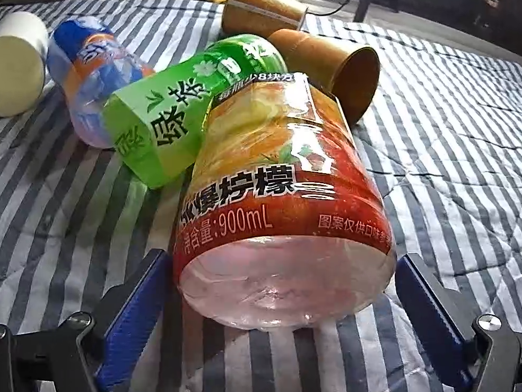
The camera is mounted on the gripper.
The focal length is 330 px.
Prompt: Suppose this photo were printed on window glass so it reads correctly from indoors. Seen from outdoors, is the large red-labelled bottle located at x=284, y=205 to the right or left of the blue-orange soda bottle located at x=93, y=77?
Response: Left.

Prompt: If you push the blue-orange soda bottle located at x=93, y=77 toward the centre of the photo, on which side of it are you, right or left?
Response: Left.

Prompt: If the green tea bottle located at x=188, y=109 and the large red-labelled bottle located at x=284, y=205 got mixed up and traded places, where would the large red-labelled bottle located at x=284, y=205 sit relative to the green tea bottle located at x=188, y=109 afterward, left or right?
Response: Left.

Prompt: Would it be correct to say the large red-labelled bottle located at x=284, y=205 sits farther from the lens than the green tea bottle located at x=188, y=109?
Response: No.

